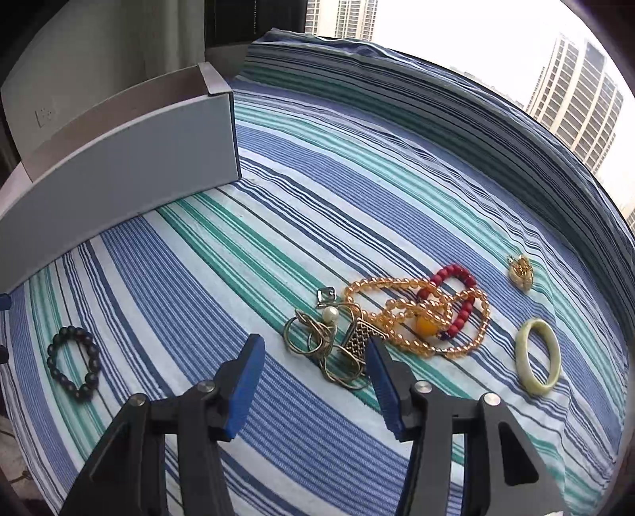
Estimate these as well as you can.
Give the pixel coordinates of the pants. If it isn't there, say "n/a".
n/a
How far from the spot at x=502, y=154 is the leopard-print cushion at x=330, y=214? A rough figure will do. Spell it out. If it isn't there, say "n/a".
n/a
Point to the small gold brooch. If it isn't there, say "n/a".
x=521, y=272
